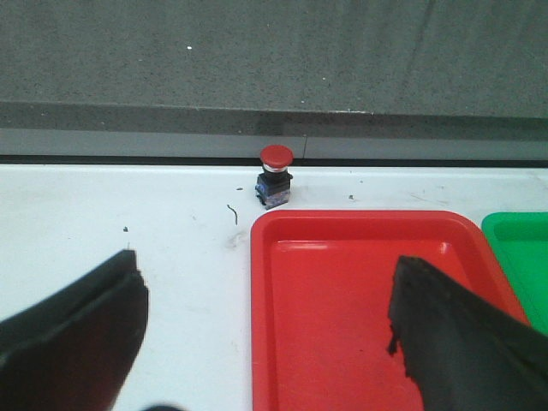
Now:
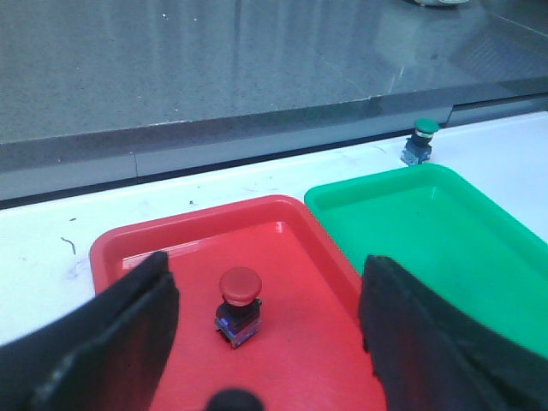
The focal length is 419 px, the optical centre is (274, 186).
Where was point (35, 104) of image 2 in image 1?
[228, 72]
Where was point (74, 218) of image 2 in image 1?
[240, 188]
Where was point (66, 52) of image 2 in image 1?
[262, 22]
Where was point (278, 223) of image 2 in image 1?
[443, 244]
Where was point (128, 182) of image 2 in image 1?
[293, 162]
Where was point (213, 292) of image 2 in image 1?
[360, 301]
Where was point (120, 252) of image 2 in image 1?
[276, 234]
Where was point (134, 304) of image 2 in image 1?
on the gripper
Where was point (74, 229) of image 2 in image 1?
[239, 198]
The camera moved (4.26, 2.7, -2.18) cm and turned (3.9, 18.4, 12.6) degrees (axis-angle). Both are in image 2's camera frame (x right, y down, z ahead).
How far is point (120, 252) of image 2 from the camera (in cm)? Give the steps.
In image 1: (276, 234)
Lens distortion: small
With the camera's turn undone = (276, 234) rotated by (-3.9, -18.4, -12.6) degrees = (152, 280)
Parallax in x = 152 - 120 = 32 px
Pixels from centre = 152 - 274 = -122 px
Depth = (focal length * move right - pixels from centre * move ahead) / parallax = (419 * 4.26 - (-122) * (-2.18)) / 32 = (1784.94 - 265.96) / 32 = 1518.98 / 32 = 47.5 cm
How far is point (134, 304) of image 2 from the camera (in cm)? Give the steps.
In image 1: it moves with the camera, so can't triangulate
Depth by eye: about 8.6 cm
